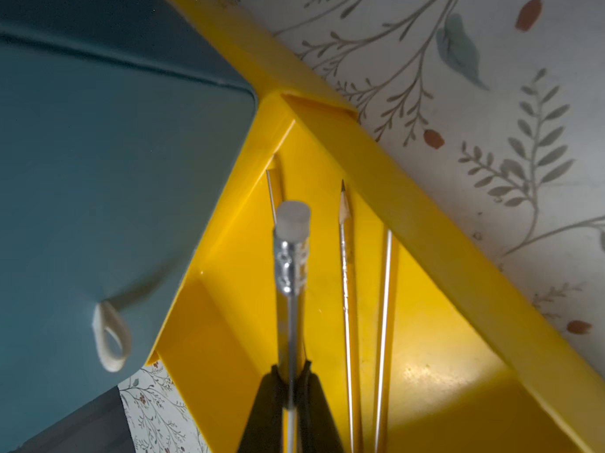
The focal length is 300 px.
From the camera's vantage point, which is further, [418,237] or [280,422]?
[418,237]

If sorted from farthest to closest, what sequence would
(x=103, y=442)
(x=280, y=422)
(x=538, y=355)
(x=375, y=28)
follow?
(x=103, y=442) > (x=375, y=28) > (x=538, y=355) > (x=280, y=422)

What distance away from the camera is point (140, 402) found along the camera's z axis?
1.370ft

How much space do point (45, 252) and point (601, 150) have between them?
178 millimetres

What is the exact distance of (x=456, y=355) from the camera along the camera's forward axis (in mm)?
149

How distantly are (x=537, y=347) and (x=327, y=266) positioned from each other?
3.97 inches

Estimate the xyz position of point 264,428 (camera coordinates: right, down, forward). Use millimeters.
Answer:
(-9, 43, 67)

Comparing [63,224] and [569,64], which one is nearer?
[63,224]

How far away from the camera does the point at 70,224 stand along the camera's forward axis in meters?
0.075

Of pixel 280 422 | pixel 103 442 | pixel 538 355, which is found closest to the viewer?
pixel 280 422

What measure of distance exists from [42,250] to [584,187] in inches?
6.91

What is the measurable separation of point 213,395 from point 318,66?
210 mm

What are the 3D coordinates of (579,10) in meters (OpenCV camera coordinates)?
(0.095, -0.069, 0.103)

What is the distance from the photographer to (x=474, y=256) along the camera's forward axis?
0.124 m

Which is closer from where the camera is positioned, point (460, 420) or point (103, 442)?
point (460, 420)

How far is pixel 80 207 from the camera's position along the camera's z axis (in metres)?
0.074

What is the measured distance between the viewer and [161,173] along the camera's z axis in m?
0.085

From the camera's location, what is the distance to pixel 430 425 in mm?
163

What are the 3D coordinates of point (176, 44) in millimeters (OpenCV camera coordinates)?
(-34, -46, 78)

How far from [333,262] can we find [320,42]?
11.4cm

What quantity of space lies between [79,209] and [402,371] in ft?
0.547

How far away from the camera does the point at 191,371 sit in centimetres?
20.7

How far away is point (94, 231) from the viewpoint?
0.082 metres
